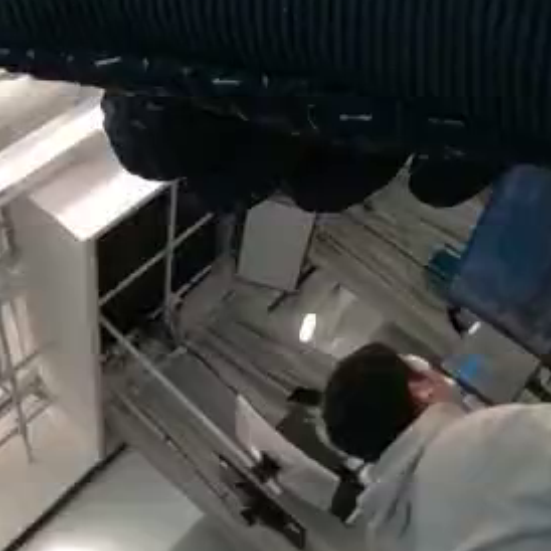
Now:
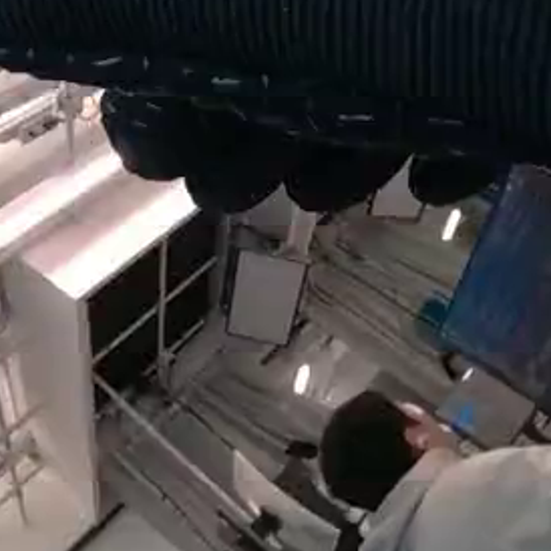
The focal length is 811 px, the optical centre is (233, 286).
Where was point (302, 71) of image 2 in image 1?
on the gripper
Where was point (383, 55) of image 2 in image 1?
on the gripper
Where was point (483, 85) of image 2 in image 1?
on the gripper
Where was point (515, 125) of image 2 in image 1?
on the gripper
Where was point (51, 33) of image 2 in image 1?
on the gripper
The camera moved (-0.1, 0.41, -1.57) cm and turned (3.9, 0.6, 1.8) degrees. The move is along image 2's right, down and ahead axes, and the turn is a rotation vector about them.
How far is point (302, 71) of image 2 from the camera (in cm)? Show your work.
Match in image 1: it moves with the camera, so can't triangulate
Estimated depth: about 6.7 cm
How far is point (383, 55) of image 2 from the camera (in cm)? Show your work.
Match in image 1: it moves with the camera, so can't triangulate
Estimated depth: about 6.3 cm
